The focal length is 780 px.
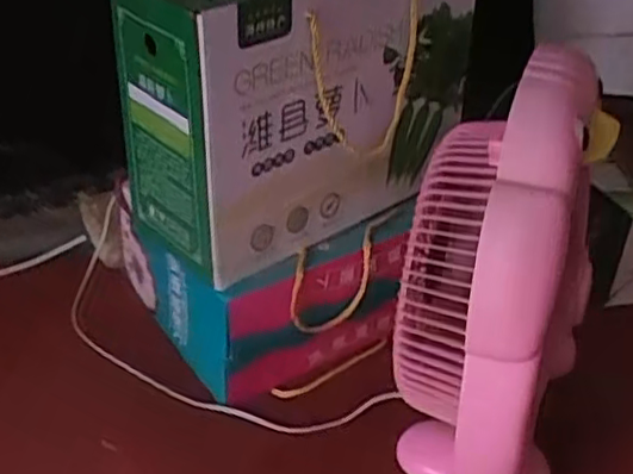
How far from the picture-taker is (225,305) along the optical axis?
0.705 meters

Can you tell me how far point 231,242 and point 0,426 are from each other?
0.973 feet

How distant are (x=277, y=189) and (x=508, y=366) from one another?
0.263 meters

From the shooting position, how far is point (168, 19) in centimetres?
58.9

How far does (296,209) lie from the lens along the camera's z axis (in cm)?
73.3

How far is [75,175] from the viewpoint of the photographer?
3.391 ft

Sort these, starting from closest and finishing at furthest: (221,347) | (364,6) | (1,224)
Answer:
(364,6) → (221,347) → (1,224)

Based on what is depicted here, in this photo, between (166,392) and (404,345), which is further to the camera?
(166,392)

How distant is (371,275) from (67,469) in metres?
0.345

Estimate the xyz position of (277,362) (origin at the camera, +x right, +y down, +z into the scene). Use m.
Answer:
(-0.042, 0.132, 0.824)

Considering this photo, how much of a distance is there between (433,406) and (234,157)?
0.888ft

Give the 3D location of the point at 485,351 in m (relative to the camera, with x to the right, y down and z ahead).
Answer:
(0.119, 0.081, 0.555)

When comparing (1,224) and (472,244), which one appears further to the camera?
(1,224)

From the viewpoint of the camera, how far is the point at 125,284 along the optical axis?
2.954ft

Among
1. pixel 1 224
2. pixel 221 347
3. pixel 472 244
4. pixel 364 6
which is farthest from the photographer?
pixel 1 224

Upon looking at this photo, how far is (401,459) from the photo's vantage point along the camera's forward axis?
725 millimetres

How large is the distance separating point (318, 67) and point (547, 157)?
216mm

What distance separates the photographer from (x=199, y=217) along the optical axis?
2.223ft

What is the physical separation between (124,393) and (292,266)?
0.703 ft

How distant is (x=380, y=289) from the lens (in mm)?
807

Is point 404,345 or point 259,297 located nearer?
point 404,345

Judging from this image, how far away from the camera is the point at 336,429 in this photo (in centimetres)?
74.9

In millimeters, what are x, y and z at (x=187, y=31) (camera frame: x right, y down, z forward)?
(-97, -154, 575)
